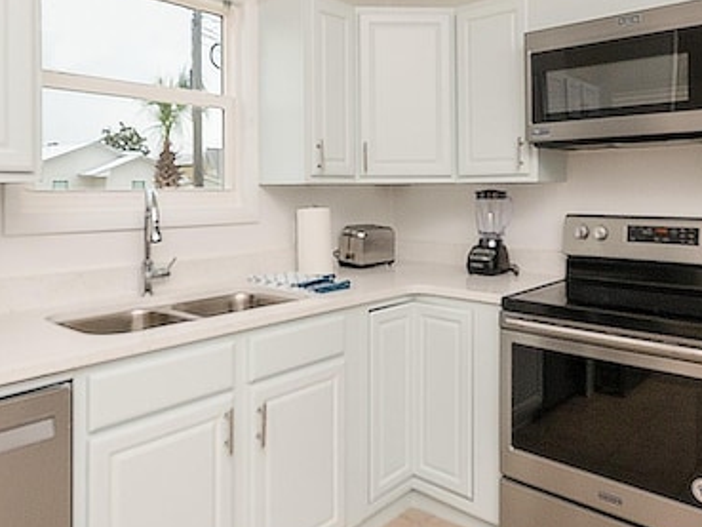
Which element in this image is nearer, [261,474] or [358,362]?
[261,474]

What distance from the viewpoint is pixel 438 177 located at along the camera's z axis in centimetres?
278

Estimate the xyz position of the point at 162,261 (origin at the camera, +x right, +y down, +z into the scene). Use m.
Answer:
(-0.72, -0.01, 2.44)

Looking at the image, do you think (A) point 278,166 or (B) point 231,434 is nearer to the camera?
(B) point 231,434

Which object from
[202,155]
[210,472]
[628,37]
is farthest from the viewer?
[202,155]

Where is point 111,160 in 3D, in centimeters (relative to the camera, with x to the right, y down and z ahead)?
(-88, -38, 236)

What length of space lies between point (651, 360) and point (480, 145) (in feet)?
3.88

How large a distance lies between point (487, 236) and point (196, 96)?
4.56ft

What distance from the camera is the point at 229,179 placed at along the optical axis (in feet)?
8.99

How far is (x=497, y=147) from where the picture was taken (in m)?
2.63

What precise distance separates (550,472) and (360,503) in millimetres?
697

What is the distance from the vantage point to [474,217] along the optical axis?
3109 mm

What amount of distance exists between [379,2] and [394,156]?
1.11 metres

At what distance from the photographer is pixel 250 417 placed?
6.25 ft

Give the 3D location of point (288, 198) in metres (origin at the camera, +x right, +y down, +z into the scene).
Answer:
(-0.28, -0.29, 2.90)

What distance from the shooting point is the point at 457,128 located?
9.03 feet

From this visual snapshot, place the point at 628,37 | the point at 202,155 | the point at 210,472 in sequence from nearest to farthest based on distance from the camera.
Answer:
the point at 210,472 → the point at 628,37 → the point at 202,155

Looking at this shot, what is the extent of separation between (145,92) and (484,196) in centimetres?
149

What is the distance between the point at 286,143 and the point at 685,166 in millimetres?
1580

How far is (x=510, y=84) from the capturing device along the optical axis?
2576mm

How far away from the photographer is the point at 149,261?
2289 mm

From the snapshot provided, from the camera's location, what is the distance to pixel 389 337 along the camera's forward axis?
2431mm

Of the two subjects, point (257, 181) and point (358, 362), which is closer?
point (358, 362)
